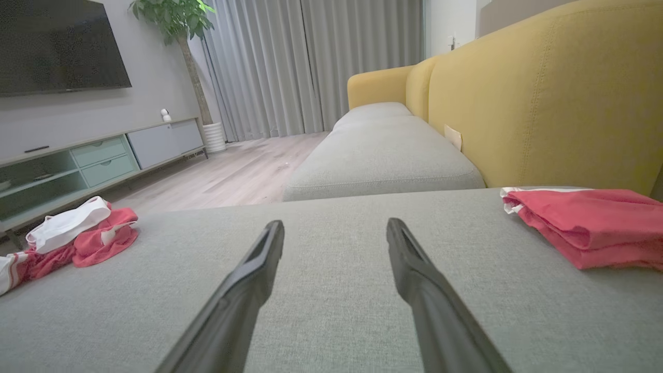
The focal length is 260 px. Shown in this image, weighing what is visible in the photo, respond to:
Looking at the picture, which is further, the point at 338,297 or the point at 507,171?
the point at 507,171

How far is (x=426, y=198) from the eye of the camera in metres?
0.44

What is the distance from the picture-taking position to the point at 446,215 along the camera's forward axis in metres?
0.37

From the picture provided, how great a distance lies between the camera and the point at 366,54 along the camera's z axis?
3365mm

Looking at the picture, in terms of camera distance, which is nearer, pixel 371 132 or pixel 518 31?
pixel 518 31

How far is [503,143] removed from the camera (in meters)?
0.59

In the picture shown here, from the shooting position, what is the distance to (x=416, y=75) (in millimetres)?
1841

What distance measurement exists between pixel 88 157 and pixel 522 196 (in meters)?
2.53

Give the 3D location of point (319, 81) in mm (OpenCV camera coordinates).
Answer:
(-169, -1774, 3592)

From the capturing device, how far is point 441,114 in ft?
3.88

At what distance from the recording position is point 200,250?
368 mm

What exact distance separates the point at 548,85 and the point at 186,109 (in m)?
3.75

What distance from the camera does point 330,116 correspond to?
3778 millimetres

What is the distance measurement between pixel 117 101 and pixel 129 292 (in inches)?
117.51

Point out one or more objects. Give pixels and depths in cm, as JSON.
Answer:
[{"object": "low cabinet", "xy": [103, 156], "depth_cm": 191.2}, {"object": "potted plant", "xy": [179, 20], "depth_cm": 279.1}, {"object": "flat television", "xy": [57, 46], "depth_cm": 180.2}, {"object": "sofa", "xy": [544, 103], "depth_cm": 48.2}, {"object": "pale wood-plank floor", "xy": [232, 175], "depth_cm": 222.6}]

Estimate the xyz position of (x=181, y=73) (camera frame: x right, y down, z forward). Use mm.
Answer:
(-1912, -1699, 3193)

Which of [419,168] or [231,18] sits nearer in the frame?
[419,168]

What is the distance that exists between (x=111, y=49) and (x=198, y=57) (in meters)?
1.41
